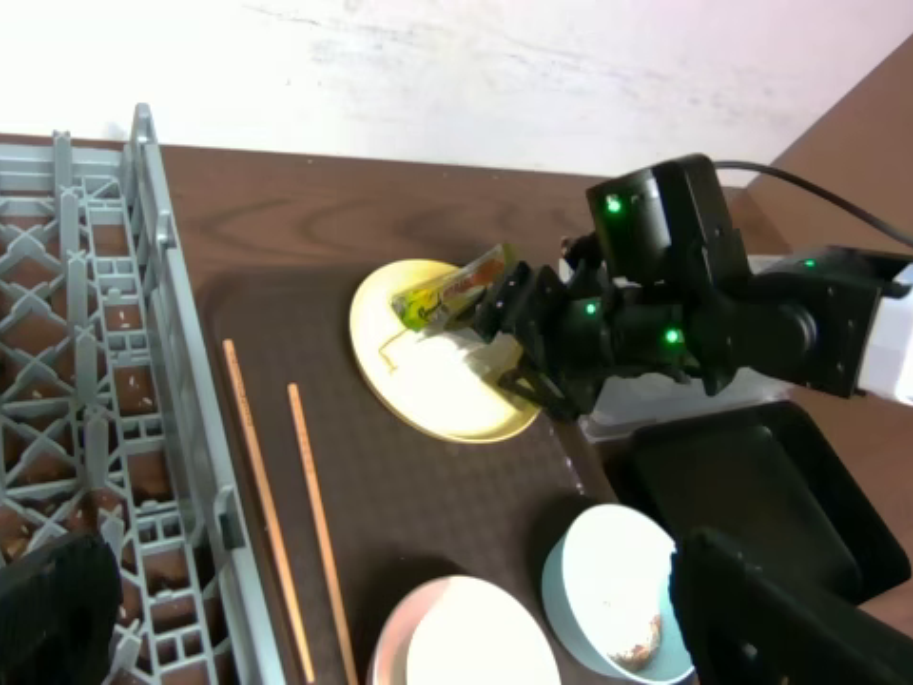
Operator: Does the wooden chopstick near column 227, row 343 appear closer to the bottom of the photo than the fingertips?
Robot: no
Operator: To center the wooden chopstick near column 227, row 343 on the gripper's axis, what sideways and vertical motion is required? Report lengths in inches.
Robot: 4.7in to the left, then 5.2in down
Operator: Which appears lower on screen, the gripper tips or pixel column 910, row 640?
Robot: pixel column 910, row 640
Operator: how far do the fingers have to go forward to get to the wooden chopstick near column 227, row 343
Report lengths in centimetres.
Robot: 34.4cm
